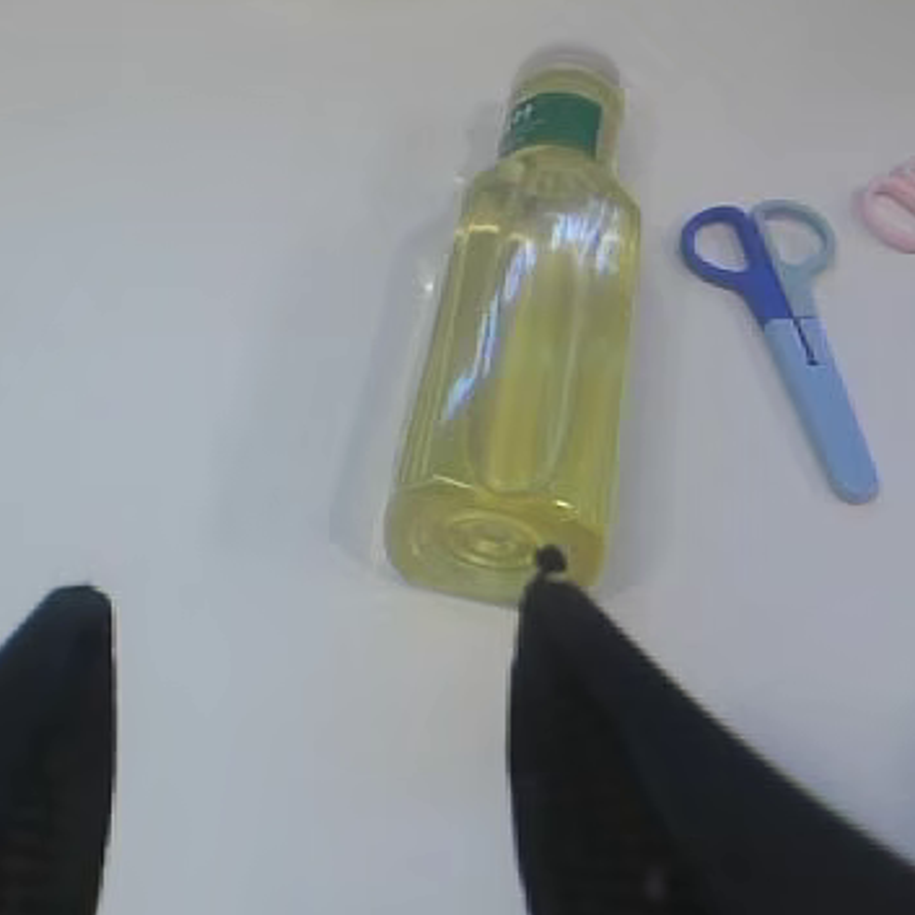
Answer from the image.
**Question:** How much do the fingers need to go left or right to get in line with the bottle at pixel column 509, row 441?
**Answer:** Best guess: 5.7 cm to the right.

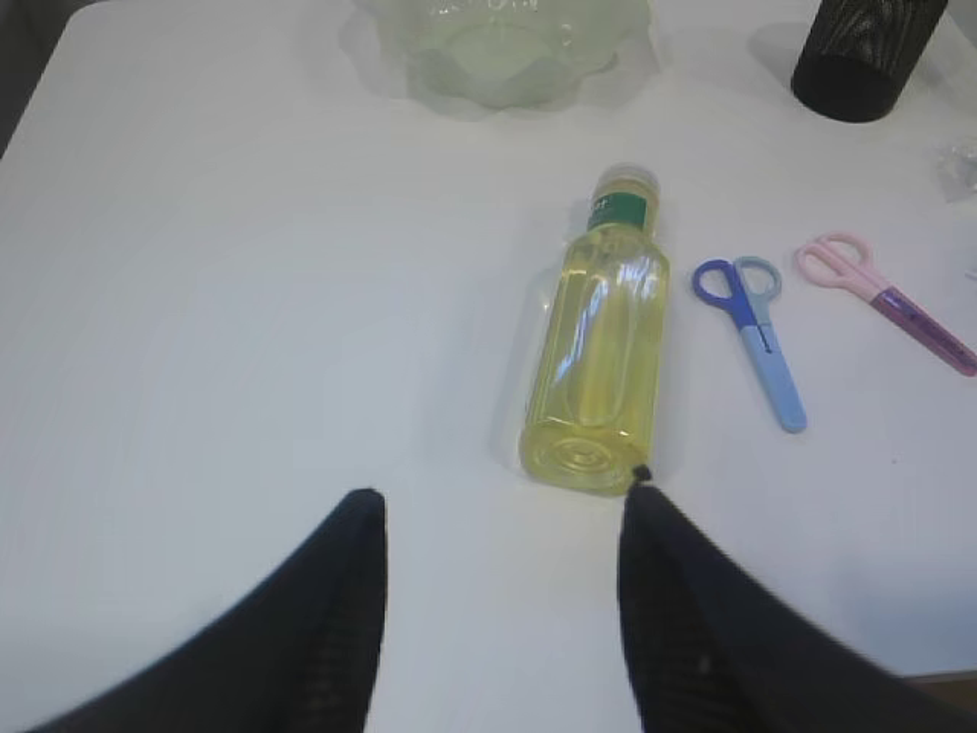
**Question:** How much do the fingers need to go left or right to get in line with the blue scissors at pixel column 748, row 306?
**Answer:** Best guess: 15.0 cm to the right.

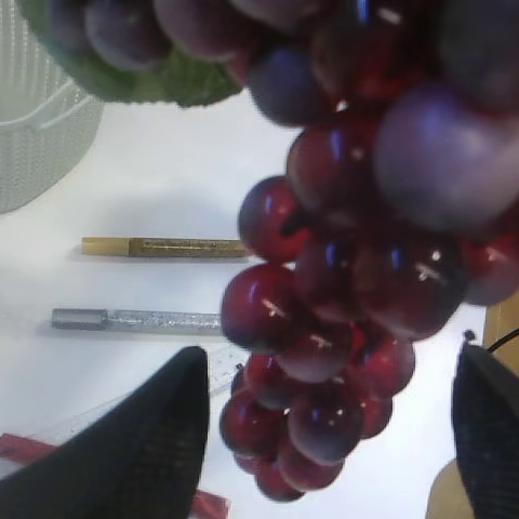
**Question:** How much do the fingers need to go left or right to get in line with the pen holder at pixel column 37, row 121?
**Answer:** Best guess: 18.9 cm to the left.

